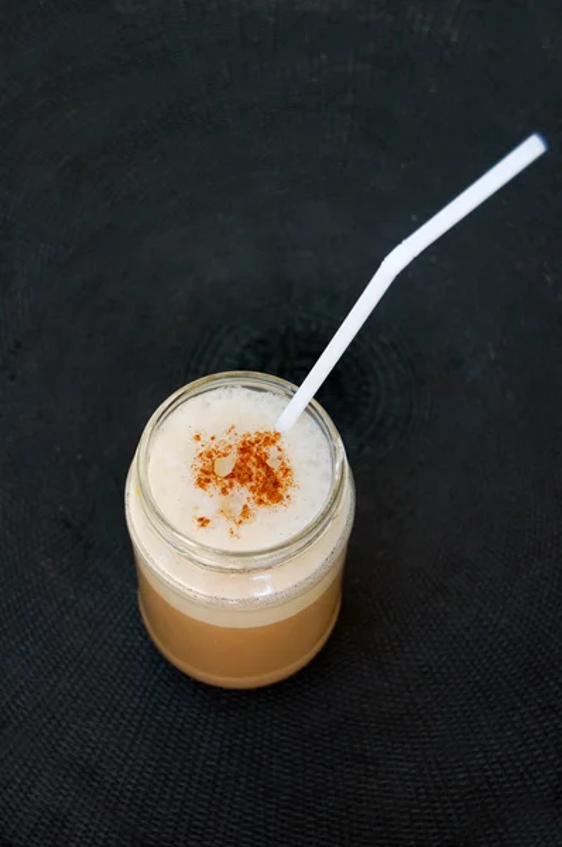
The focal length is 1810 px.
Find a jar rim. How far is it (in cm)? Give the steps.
Location: (247, 554)
Edges: (205, 377), (270, 565)
Size in pixels = √((270 - 205)² + (565 - 377)²) = 199 px
True size ≈ 6.7 cm
Depth = focal length × true size / size in pixels = 1810 × 6.7 / 199 = 60.9 cm
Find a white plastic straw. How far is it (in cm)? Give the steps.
Location: (401, 261)
Edges: (277, 428), (534, 134)
Size in pixels = √((534 - 277)² + (428 - 134)²) = 390 px
True size ≈ 12.0 cm
Depth = focal length × true size / size in pixels = 1810 × 12.0 / 390 = 55.7 cm
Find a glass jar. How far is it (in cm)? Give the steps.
Location: (239, 586)
Edges: (236, 371), (242, 685)
Size in pixels = √((242 - 236)² + (685 - 371)²) = 314 px
True size ≈ 10.9 cm
Depth = focal length × true size / size in pixels = 1810 × 10.9 / 314 = 62.8 cm
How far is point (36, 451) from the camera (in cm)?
71.8
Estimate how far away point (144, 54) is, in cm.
76.3
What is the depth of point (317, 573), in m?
0.624
